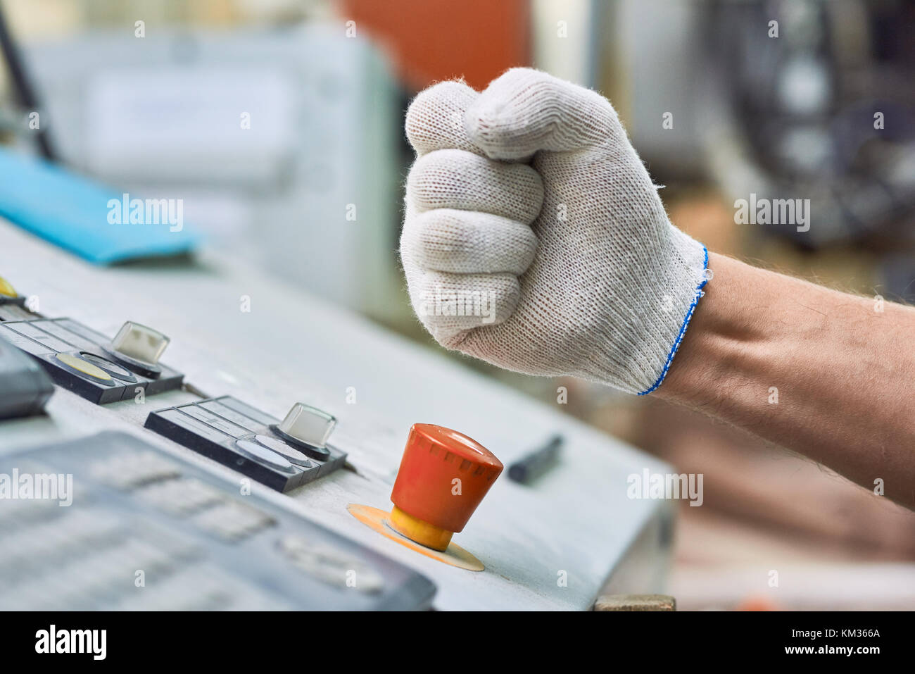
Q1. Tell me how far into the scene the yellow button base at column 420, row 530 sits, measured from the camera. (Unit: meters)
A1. About 0.389 meters

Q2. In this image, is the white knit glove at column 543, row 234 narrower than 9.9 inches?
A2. Yes

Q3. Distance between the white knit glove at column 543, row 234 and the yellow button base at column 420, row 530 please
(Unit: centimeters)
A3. About 12.9 centimeters

